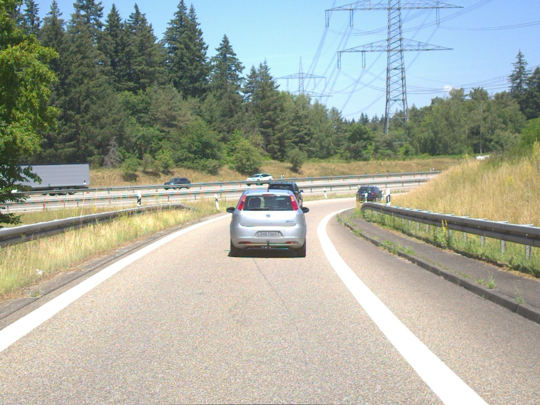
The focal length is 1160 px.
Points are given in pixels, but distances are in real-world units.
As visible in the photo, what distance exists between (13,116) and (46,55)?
174 centimetres

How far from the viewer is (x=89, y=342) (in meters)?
11.3

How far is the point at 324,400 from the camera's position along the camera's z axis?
27.4 ft

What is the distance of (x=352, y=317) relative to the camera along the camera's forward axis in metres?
13.7

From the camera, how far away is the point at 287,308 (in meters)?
14.7

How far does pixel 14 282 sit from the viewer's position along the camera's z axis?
51.1 feet

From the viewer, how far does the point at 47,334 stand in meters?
11.9

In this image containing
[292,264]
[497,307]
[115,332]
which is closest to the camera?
[115,332]

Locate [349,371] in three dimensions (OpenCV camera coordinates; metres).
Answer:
(0.67, 1.42, 9.76)

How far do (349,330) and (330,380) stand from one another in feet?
10.3

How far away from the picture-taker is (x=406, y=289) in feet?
57.8

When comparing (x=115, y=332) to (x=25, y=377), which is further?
(x=115, y=332)

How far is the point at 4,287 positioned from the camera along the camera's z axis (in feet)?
48.9

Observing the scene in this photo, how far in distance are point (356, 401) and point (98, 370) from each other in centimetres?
238

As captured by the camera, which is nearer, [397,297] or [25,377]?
[25,377]

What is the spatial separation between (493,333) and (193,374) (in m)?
4.18

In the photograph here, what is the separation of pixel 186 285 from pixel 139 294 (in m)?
1.61

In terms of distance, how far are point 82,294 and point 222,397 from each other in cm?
808

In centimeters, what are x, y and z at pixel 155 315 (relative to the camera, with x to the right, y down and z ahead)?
(-136, 133, 1368)

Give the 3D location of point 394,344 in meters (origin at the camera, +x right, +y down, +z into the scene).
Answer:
(1.23, 1.39, 11.45)

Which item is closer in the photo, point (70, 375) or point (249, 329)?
point (70, 375)

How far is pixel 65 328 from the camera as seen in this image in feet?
40.7

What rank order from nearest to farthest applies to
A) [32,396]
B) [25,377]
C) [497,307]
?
[32,396], [25,377], [497,307]
